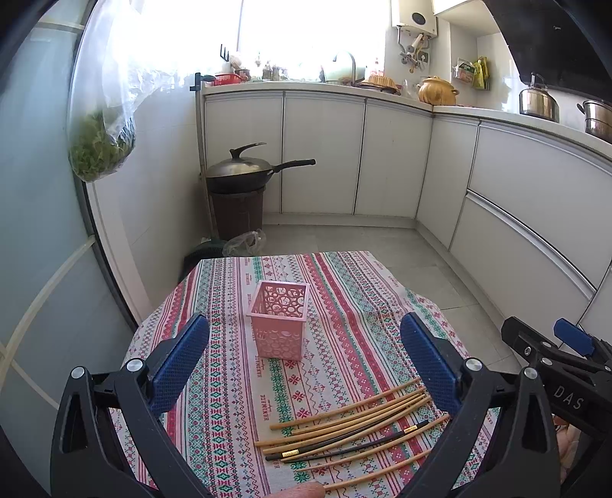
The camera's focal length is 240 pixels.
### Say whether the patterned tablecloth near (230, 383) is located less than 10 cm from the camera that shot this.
No.

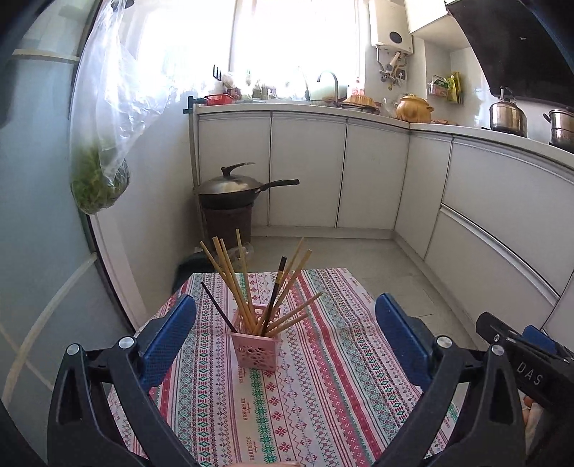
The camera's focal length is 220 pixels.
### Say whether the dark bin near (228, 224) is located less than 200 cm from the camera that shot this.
Yes.

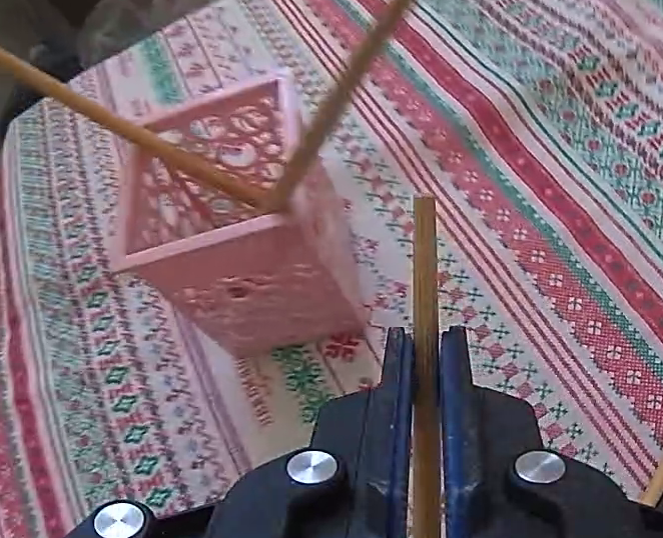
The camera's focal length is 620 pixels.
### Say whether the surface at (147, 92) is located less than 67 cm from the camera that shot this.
Yes.

